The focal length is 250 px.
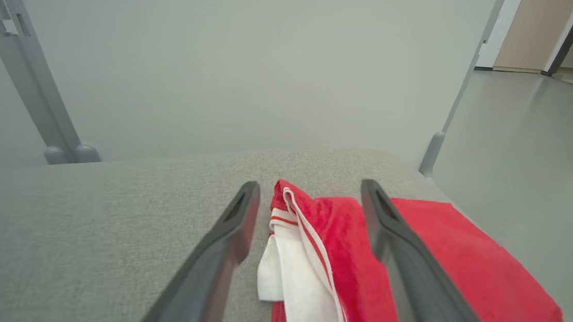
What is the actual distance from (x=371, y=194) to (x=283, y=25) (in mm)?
523

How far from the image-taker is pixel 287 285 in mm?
160

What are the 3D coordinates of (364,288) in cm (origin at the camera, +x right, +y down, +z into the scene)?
(4.9, 8.1, 15.4)

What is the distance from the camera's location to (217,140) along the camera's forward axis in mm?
641

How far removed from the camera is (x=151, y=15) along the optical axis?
1.577ft

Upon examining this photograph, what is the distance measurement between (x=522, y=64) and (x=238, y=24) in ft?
12.318

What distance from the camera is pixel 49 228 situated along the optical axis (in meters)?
0.219

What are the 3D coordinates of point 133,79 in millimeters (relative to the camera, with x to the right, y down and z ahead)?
(-312, -165, 534)

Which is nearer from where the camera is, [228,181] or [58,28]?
[228,181]

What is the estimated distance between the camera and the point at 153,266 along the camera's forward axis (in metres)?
0.196

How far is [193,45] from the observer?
519 mm

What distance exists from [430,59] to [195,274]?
2.419 feet

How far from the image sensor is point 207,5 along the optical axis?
1.599 ft

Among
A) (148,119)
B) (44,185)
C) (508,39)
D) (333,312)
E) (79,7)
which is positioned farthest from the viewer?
(508,39)

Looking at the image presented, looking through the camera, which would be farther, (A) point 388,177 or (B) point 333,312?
(A) point 388,177

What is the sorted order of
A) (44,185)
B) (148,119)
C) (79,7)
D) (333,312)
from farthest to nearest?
1. (148,119)
2. (79,7)
3. (44,185)
4. (333,312)

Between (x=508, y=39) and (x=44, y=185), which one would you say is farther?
(x=508, y=39)

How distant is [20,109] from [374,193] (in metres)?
0.729

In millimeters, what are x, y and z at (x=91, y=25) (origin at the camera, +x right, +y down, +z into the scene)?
(-354, -247, 472)

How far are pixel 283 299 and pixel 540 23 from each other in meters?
3.989

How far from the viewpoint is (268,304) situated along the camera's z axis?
177 mm

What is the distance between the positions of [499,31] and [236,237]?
3.648 m

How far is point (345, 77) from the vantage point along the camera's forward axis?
2.003 ft
